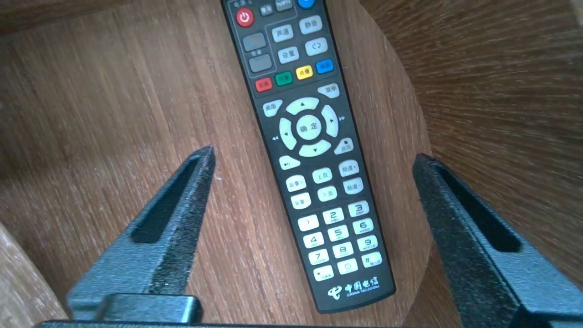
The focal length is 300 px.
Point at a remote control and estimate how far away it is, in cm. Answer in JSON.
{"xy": [280, 28], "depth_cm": 14.7}
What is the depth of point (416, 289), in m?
0.204
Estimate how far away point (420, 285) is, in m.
0.203
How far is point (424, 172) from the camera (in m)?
0.111
